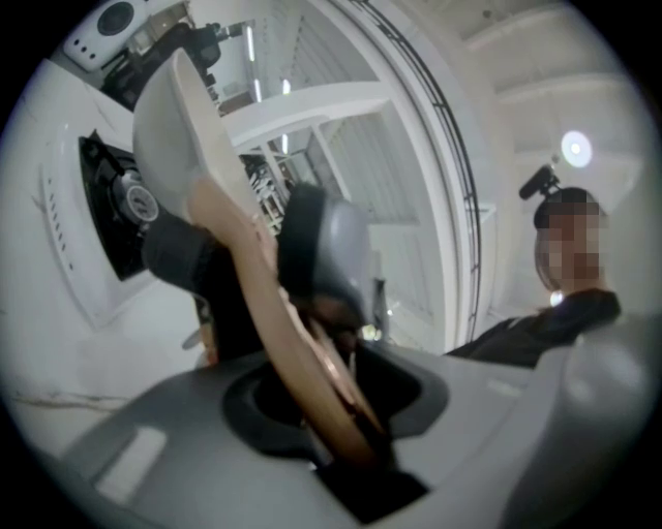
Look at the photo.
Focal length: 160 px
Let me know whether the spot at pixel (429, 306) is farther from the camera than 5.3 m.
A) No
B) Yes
A) No
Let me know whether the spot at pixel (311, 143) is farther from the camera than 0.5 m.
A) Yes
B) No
A) Yes
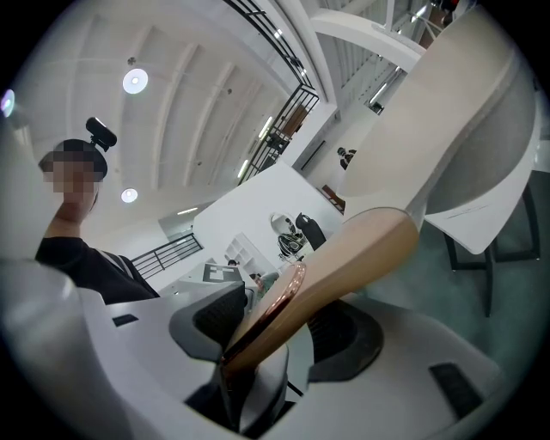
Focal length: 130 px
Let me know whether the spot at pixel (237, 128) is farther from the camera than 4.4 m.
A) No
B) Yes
B) Yes
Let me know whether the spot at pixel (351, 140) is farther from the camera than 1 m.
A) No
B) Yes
B) Yes
